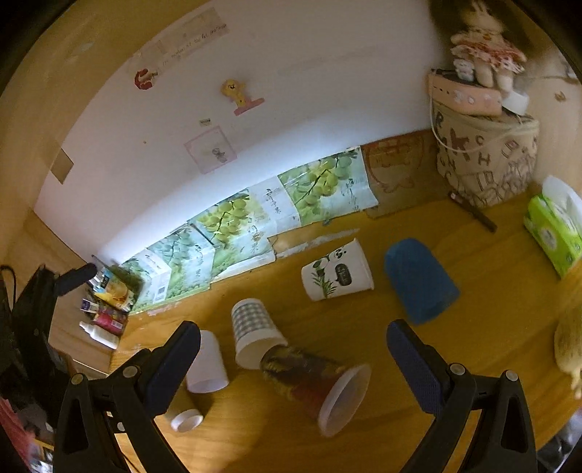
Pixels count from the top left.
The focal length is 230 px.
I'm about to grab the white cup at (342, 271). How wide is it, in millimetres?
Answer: approx. 57 millimetres
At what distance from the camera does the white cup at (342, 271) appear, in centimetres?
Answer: approx. 28.3 centimetres
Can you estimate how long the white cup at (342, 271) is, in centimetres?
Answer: approx. 9.1 centimetres
